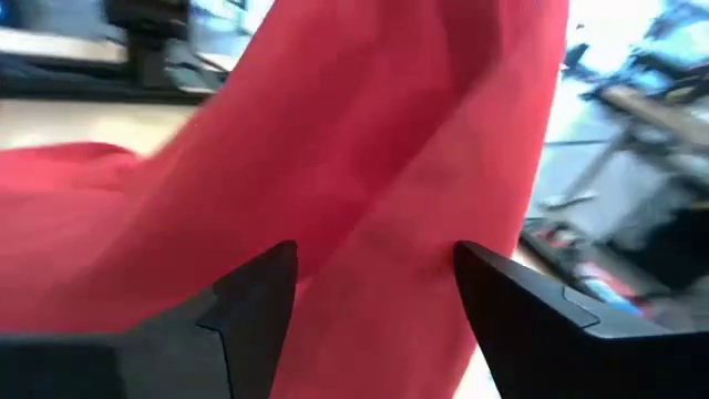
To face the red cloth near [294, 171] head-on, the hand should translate 3 cm to the left and 2 cm up.
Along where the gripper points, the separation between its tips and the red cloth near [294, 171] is 4 cm.
